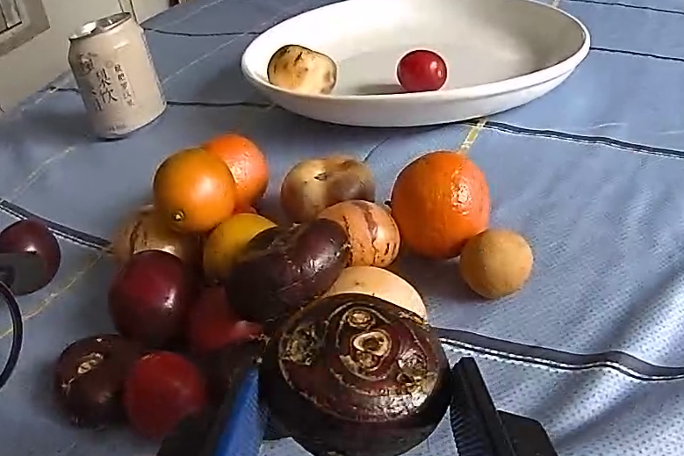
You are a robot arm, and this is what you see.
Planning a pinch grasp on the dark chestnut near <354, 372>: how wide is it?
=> 0.040 m
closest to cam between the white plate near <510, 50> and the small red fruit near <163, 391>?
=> The small red fruit
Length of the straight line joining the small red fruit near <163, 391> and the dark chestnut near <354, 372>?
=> 0.085 m
